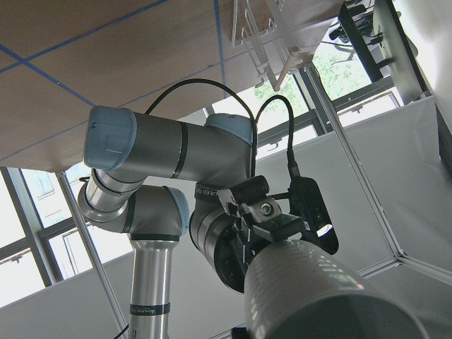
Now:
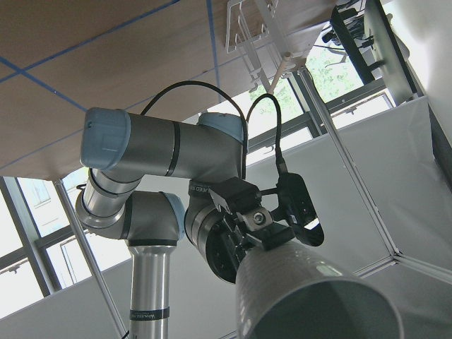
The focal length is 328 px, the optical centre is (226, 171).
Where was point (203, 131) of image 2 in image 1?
moved
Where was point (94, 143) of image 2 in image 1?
moved
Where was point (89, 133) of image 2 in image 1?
moved
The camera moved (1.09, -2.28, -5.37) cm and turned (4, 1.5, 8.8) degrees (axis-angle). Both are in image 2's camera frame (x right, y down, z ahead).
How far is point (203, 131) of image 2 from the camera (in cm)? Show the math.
In image 1: it moved, so can't triangulate
Estimated depth ≈ 47.0 cm
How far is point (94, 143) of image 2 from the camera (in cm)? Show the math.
In image 1: it moved, so can't triangulate
Estimated depth ≈ 38.6 cm
